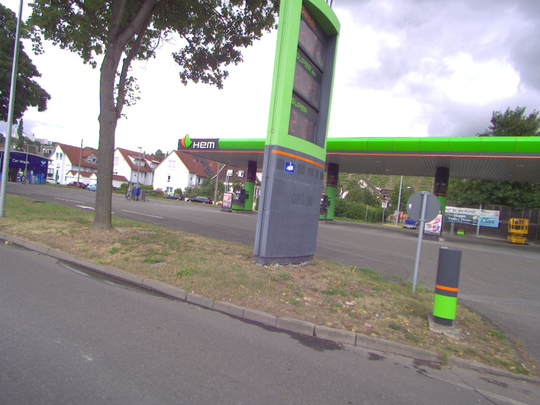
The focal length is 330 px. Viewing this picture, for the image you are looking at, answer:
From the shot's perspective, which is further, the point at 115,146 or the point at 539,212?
the point at 539,212

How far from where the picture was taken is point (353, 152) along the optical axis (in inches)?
830

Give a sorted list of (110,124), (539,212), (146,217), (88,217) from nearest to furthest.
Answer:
(110,124)
(88,217)
(146,217)
(539,212)

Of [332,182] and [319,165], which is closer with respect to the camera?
[319,165]

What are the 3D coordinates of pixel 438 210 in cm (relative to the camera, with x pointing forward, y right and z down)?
(648, 317, 15)

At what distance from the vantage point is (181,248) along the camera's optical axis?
730cm

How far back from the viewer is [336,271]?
7316 mm

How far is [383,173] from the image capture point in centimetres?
2863

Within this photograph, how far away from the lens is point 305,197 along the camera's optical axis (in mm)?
7180

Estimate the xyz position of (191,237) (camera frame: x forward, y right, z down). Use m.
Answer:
(9.55, -2.29, 0.99)

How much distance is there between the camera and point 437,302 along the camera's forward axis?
234 inches

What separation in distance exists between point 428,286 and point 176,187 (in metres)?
66.0

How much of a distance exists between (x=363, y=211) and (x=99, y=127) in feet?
169

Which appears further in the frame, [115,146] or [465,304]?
[115,146]

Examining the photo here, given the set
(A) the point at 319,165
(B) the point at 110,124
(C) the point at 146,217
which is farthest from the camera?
(C) the point at 146,217

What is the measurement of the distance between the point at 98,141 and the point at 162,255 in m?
3.71

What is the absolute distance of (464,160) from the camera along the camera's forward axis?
1951cm

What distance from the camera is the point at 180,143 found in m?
28.1

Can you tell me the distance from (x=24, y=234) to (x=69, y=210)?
5.25m

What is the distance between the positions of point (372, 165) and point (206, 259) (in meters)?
20.6

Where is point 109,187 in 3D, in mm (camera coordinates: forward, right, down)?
(8514, -4206, -389)

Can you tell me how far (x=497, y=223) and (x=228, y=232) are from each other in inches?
1315

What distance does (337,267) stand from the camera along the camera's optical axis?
7.61 meters
